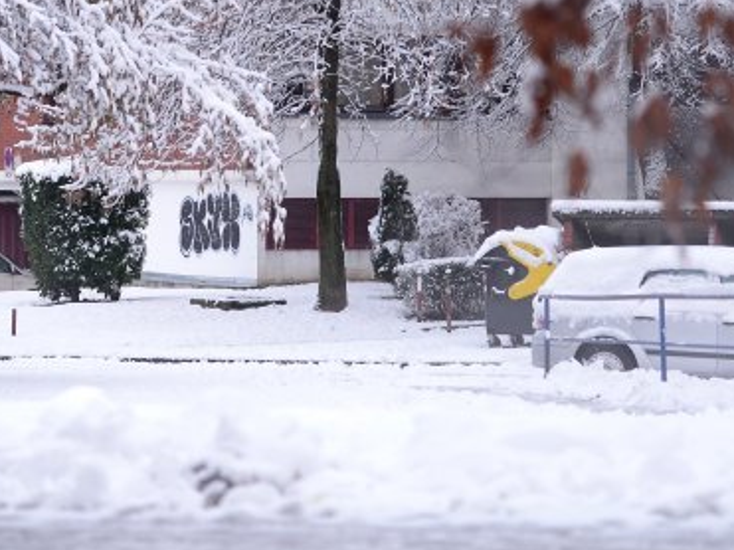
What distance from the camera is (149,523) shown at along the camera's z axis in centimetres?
597

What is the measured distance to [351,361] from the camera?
25.7 m

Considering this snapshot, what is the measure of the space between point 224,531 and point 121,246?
3011 centimetres

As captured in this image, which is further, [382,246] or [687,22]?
[382,246]

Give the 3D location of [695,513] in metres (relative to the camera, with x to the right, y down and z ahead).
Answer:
(1.01, 0.73, 6.16)

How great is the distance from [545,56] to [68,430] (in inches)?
149

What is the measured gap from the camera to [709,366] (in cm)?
2056

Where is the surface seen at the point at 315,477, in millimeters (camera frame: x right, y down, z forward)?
(-170, 666, 6484)

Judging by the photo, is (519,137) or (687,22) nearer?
(687,22)

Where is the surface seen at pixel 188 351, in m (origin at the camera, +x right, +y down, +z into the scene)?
(-2.49, 1.07, 27.41)

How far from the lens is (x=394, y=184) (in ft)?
119

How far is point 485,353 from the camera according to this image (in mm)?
26691

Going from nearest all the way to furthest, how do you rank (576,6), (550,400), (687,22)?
(576,6) < (550,400) < (687,22)

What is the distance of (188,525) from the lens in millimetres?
5926

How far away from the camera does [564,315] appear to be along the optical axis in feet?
71.9

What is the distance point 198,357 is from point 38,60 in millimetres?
8767

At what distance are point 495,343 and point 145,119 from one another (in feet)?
34.4

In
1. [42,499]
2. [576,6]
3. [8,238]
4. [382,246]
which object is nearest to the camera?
[576,6]

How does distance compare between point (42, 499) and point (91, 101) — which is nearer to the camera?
point (42, 499)

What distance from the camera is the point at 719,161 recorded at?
3.54m

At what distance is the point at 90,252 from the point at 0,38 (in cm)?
1769

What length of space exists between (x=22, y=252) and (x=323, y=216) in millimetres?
19330

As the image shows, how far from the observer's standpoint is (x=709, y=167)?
3.54 m
